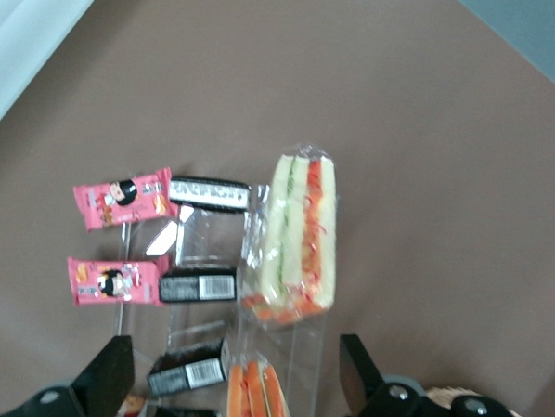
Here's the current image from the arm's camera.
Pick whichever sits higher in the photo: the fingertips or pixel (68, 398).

The fingertips.

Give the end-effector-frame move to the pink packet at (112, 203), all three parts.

0.163 m to the left, 0.034 m up and 0.261 m forward.

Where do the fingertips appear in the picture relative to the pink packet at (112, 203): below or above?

Below.

